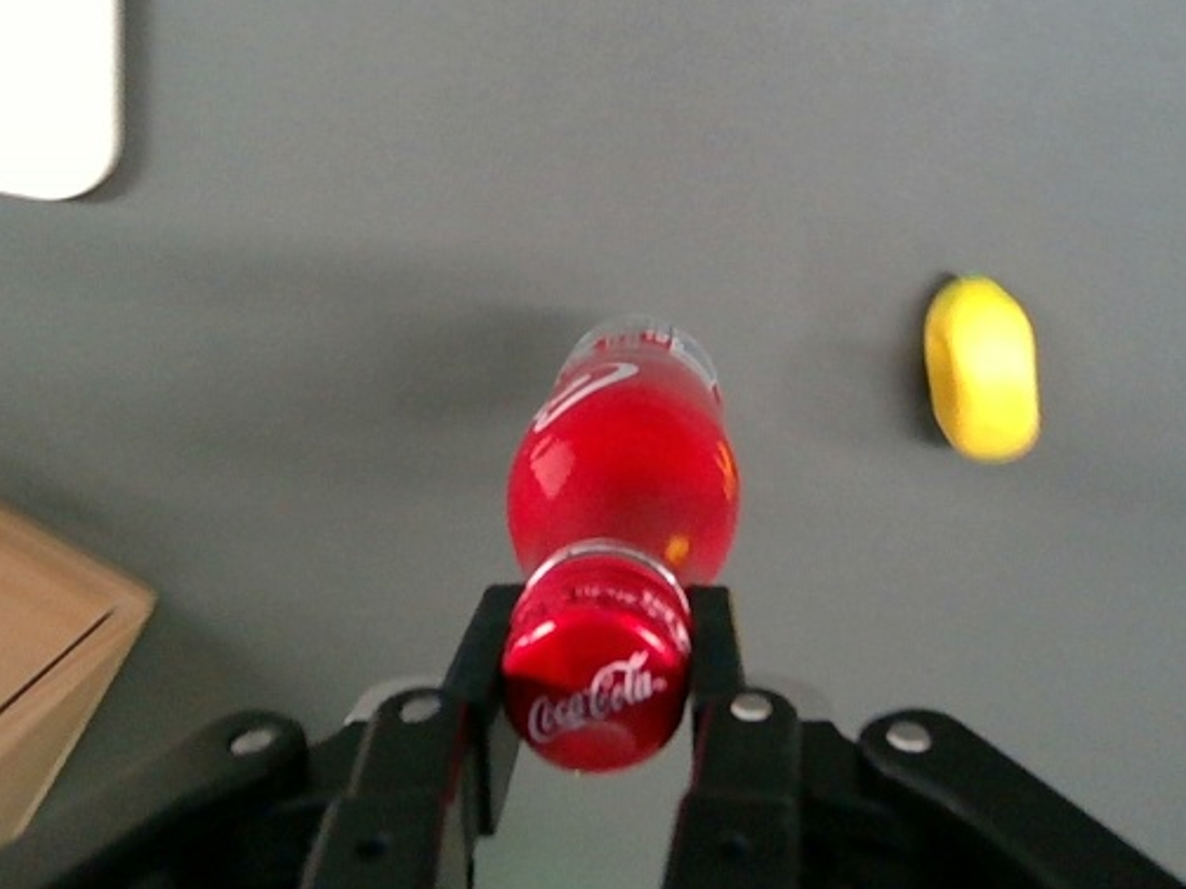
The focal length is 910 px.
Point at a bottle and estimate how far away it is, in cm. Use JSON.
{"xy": [623, 501], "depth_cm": 17.5}
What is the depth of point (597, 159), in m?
0.422
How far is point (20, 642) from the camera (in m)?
0.427
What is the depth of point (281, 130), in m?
0.423
